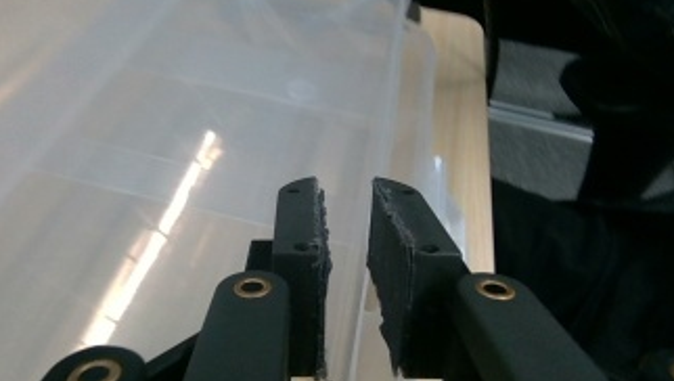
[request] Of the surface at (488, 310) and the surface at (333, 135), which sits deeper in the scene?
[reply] the surface at (333, 135)
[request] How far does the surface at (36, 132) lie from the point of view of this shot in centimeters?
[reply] around 34.3 cm
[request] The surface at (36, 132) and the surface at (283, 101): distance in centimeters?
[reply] around 20.2 cm
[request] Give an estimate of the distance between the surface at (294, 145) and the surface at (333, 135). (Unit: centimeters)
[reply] around 3.7 cm
